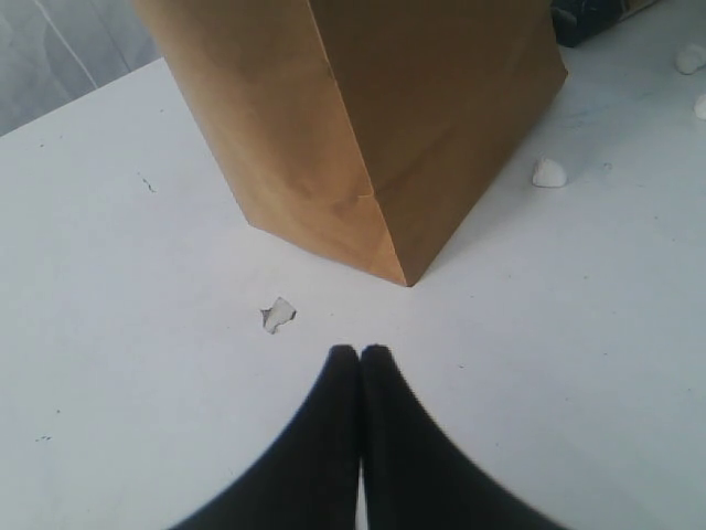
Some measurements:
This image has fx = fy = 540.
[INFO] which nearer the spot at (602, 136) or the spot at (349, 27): the spot at (349, 27)
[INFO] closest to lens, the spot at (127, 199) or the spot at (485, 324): the spot at (485, 324)
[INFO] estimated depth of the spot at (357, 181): 261 mm
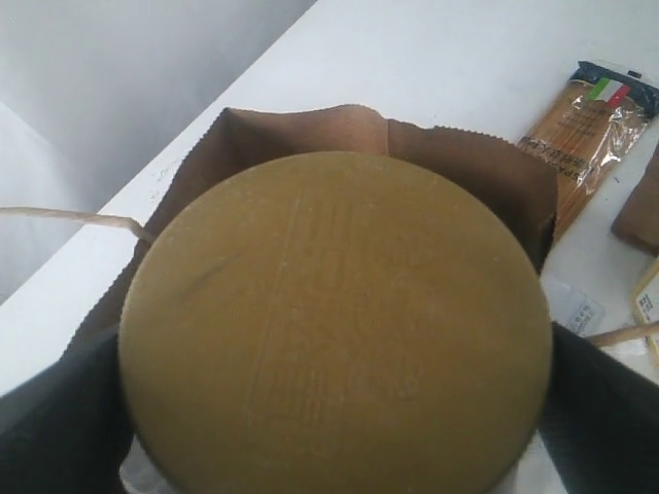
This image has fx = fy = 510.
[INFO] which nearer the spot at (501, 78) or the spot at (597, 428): the spot at (597, 428)
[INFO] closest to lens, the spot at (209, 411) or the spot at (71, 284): the spot at (209, 411)
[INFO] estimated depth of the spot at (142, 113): 634 mm
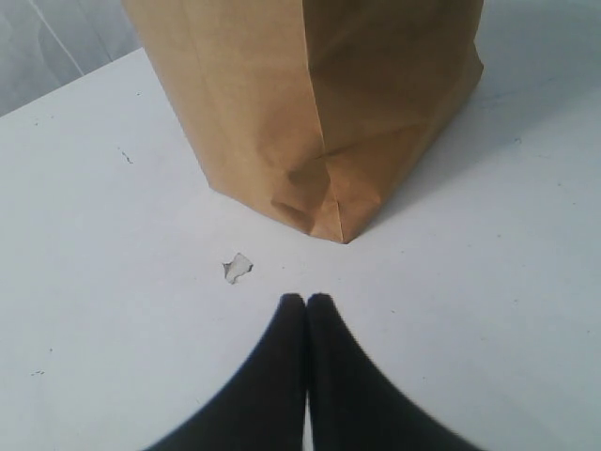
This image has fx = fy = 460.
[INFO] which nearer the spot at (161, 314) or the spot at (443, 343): the spot at (443, 343)
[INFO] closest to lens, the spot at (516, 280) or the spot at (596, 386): the spot at (596, 386)
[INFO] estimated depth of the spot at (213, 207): 375 mm
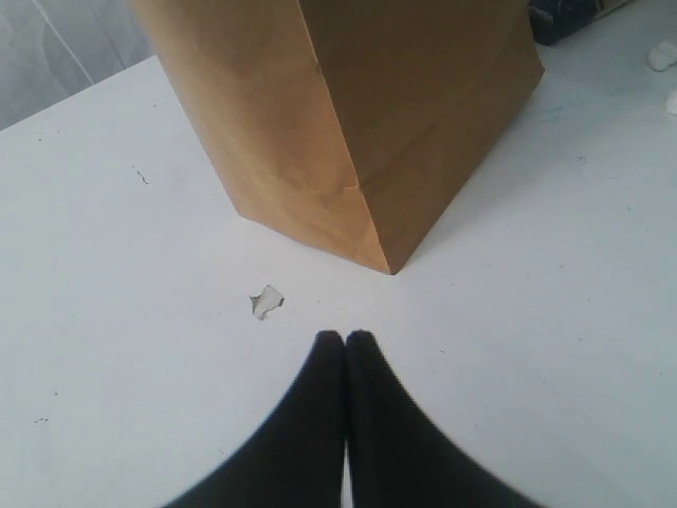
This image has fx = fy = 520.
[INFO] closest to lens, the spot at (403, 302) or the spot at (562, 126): the spot at (403, 302)
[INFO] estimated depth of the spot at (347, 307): 298 mm
